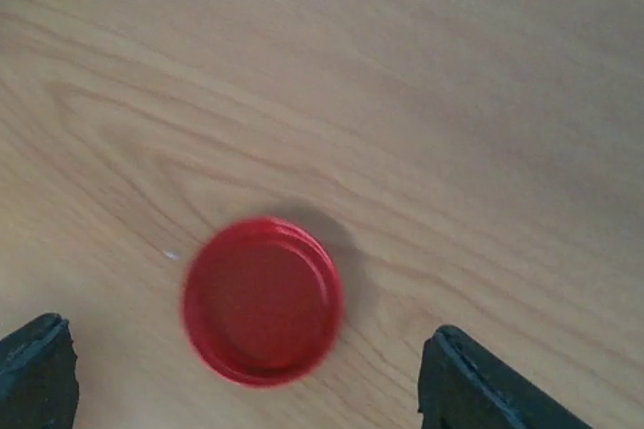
(1) How much approach distance remains between the fingertips and the red lid, in m? Digits only.
Solution: 0.108
(2) Does the ray from the fingers go within 0.04 m of the red lid? Return a boolean.
Solution: False
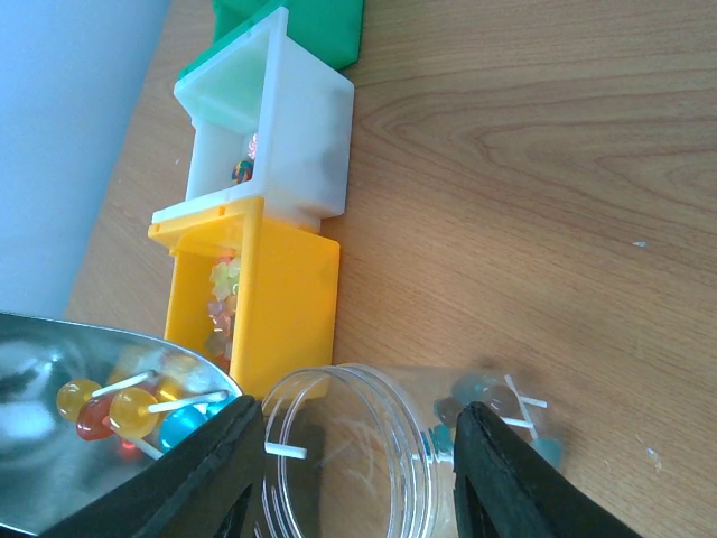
(3) How much approach distance remains between the fingertips and the yellow bin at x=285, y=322, in m? Digits only.
Solution: 0.142
(4) Does the ray from the fingers go within 0.04 m of the yellow bin? Return a boolean.
Solution: False
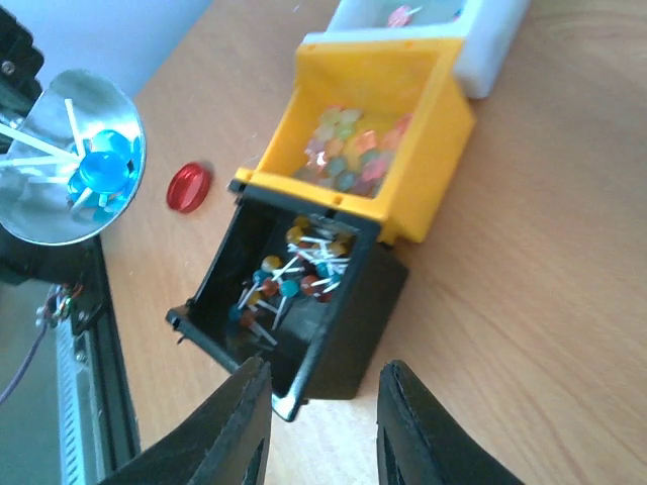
(5) How much approach distance remains between the fingertips and the pale translucent white bin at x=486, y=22, in m? Digits only.
Solution: 0.220
